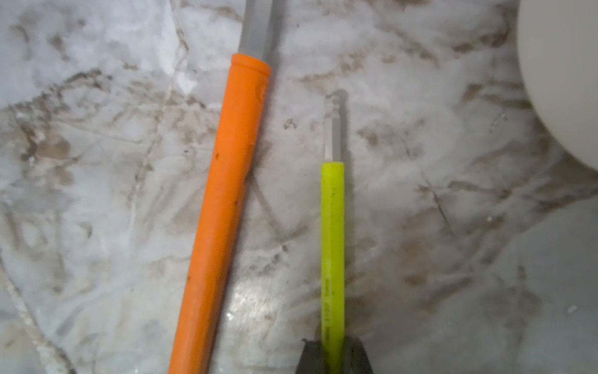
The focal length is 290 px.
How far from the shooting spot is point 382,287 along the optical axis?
91 mm

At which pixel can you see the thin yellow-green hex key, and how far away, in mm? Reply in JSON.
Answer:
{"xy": [332, 224], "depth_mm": 88}

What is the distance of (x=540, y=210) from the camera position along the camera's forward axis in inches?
3.16

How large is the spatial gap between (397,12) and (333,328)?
93mm

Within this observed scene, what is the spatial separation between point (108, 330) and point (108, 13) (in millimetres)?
102

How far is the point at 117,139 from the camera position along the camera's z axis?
0.354 ft

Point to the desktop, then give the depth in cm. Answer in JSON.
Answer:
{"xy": [510, 337], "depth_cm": 8.4}

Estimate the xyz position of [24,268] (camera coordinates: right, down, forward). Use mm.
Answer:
(-98, 27, 118)

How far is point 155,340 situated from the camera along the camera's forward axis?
0.358 feet

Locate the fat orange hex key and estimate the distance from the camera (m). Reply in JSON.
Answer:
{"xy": [222, 220], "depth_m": 0.092}

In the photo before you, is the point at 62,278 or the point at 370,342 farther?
the point at 62,278

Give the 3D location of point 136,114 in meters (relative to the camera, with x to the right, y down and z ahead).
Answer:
(-0.053, -0.023, 0.106)

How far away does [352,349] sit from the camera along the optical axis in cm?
8.4

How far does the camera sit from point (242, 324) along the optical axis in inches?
4.00

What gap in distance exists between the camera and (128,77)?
0.106 metres

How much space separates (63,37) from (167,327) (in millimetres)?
98

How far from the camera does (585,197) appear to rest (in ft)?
0.254

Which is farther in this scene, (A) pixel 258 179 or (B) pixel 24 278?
(B) pixel 24 278

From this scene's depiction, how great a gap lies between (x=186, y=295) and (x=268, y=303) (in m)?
0.025
